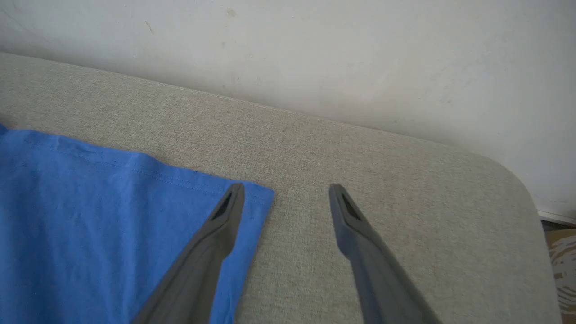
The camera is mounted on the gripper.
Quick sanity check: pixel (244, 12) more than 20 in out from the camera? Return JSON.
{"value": false}
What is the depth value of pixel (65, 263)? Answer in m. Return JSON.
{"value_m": 0.167}
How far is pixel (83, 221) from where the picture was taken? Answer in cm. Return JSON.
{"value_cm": 18.4}
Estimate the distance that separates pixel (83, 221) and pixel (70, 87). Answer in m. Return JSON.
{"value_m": 0.170}
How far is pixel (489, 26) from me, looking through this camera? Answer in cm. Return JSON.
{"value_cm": 21.3}
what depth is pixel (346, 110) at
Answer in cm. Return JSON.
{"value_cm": 37.3}
